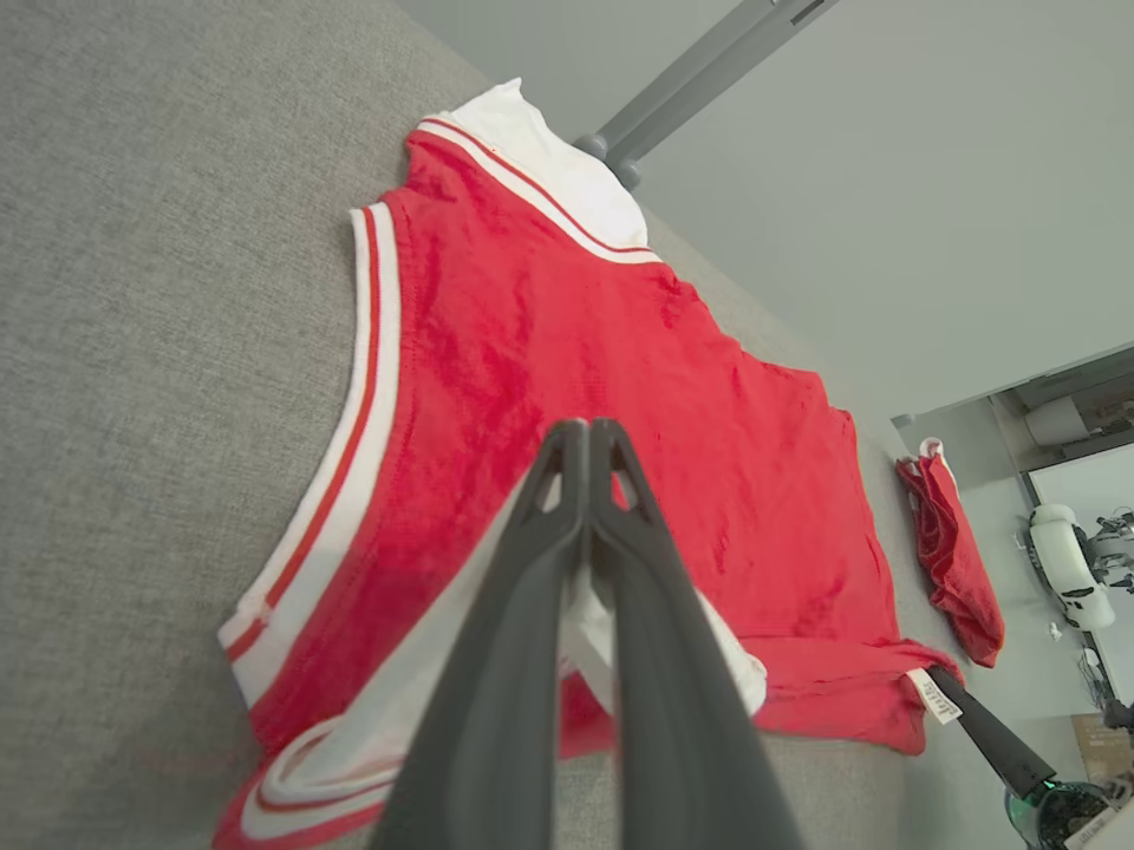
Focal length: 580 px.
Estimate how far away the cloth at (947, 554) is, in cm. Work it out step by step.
Actual size: about 20.0 cm
Edges: (914, 458), (987, 666)
Size in the image = sqrt((987 - 914)^2 + (666 - 458)^2) = 220 px
Distance = focal length * actual size / size in the image = 580 * 20.0 / 220 = 52.7 cm
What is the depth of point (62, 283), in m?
0.14
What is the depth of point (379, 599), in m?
0.16
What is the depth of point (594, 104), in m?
0.66
